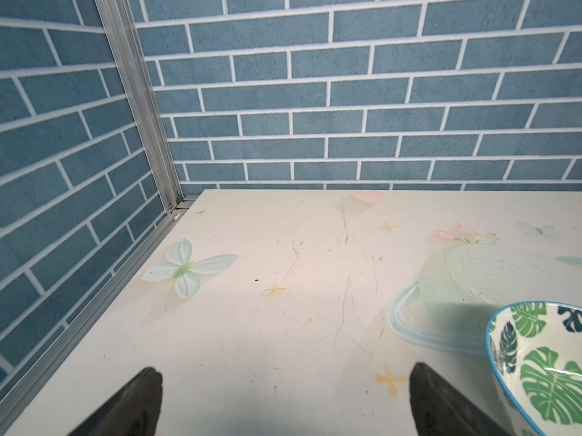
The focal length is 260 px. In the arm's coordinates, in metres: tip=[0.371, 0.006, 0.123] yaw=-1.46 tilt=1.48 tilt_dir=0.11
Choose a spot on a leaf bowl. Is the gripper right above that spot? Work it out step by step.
Leaf bowl: at (576, 369)
Spot straight below the gripper: below the picture
Error right in the picture ≈ 0.218 m
Error up in the picture ≈ 0.053 m
Picture right, in the arm's axes = (cos(yaw), sin(yaw)) = (cos(-1.46), sin(-1.46)) = (0.111, -0.994)
Picture up, in the arm's axes = (-sin(yaw), cos(yaw)) = (0.994, 0.111)
Move = error right × picture right + error up × picture up = 0.218 × (0.111, -0.994) + 0.053 × (0.994, 0.111) = (0.077, -0.211) m
Target = tip + move = (0.371, 0.006) + (0.077, -0.211) = (0.448, -0.205) m
Length of the move = √(0.077² + (-0.211)²) = 0.225 m
Lined up (within 0.02 m)? 0.225 ≥ 0.02, so no
